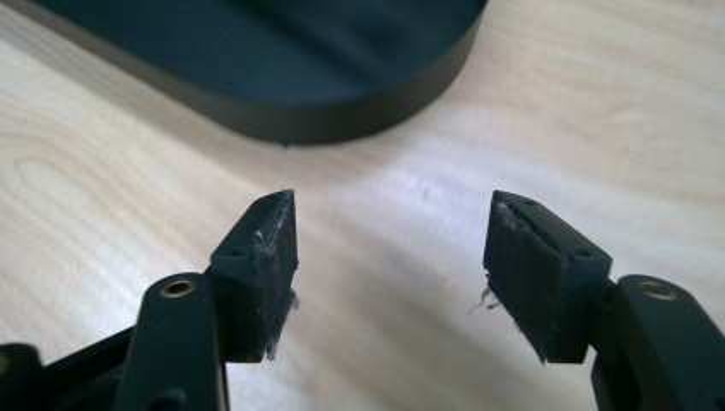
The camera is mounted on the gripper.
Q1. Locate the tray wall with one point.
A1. (300, 112)

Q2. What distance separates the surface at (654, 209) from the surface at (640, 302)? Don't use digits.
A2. ninety-nine millimetres

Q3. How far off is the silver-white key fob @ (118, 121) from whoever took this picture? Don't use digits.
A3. not found

